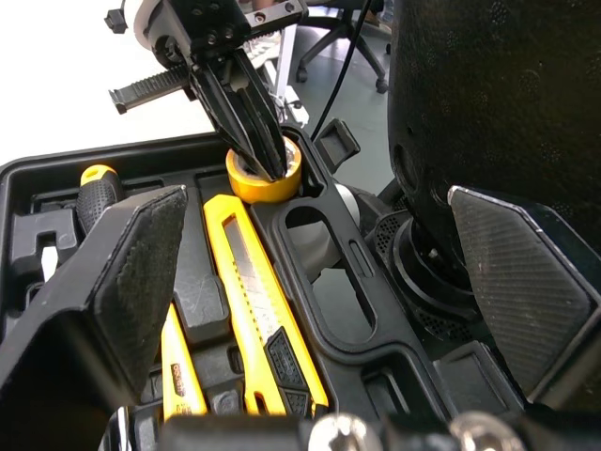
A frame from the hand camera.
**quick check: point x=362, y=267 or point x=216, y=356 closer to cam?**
point x=216, y=356

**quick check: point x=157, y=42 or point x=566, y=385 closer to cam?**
point x=566, y=385

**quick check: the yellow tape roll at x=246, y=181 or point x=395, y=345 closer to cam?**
point x=395, y=345

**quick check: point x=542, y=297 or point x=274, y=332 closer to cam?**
point x=542, y=297

